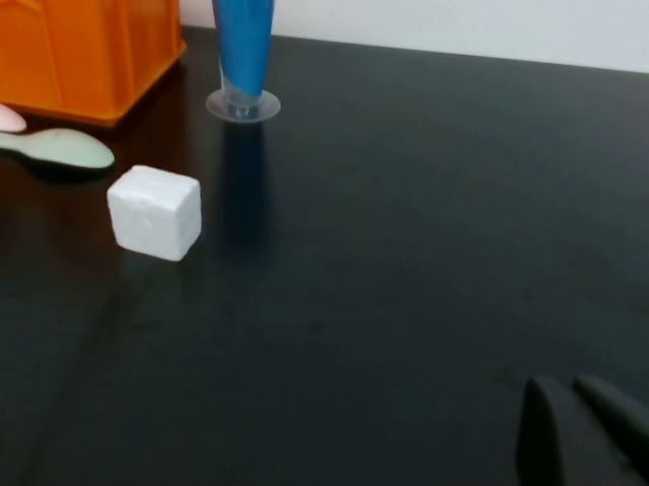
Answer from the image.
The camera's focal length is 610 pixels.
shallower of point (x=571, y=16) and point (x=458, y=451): Point (x=458, y=451).
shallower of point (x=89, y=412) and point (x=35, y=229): Point (x=89, y=412).
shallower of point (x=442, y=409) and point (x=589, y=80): Point (x=442, y=409).
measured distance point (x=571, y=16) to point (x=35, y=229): 0.395 m.
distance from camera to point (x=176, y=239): 0.254 m.
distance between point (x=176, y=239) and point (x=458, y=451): 0.137 m.
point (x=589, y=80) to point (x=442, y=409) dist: 0.338 m.
